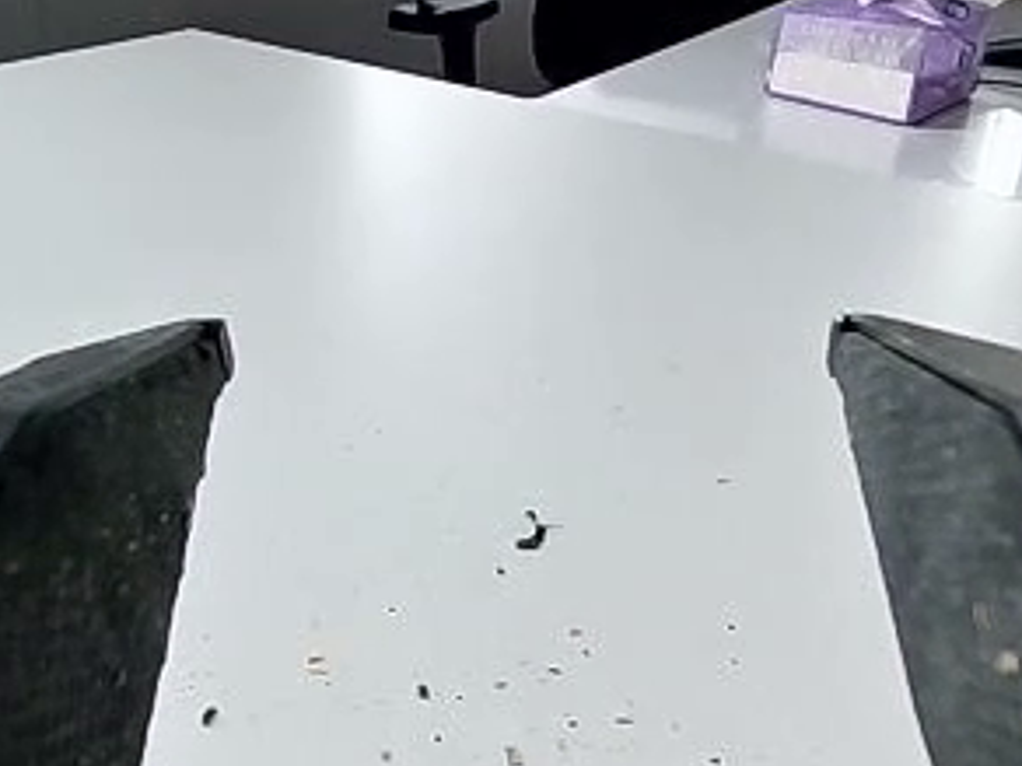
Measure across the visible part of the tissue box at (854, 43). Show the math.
Actual size ≈ 12.8 cm
Edges: (781, 28), (979, 70)
Size in pixels = √((979 - 781)² + (70 - 28)²) = 202 px
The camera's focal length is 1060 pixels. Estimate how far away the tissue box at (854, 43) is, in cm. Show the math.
Depth = focal length · actual size / size in pixels = 1060 · 12.8 / 202 = 67.2 cm
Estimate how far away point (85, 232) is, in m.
0.411
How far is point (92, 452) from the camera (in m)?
0.074
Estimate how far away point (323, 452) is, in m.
0.283
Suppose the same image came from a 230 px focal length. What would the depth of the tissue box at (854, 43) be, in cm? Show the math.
Depth = focal length · actual size / size in pixels = 230 · 12.8 / 202 = 14.6 cm
